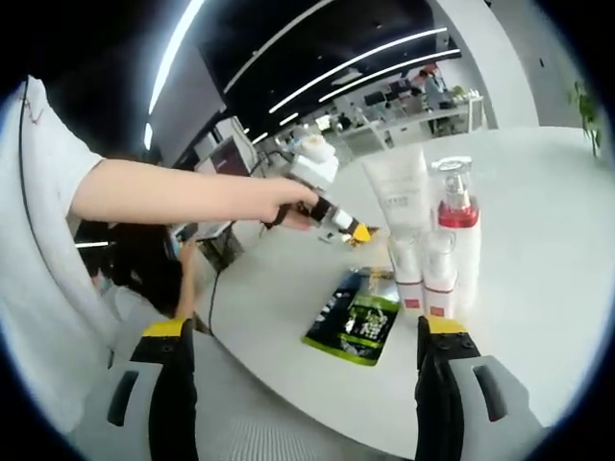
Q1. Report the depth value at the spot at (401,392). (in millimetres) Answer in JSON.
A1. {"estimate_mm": 135}

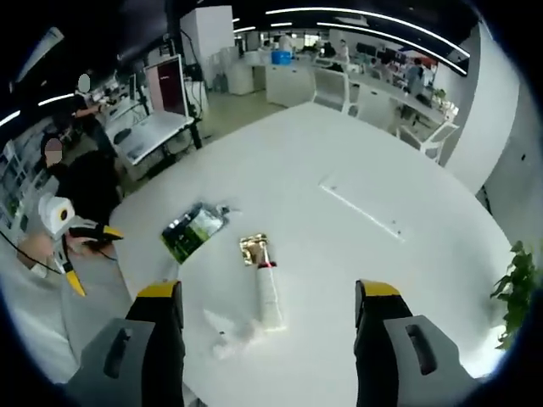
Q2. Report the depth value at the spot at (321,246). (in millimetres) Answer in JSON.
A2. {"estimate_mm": 378}

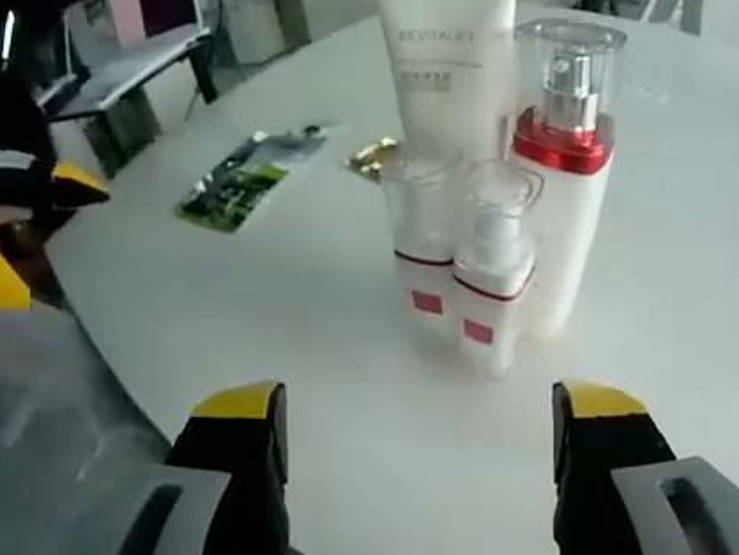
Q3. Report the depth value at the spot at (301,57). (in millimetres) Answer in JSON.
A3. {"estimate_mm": 687}

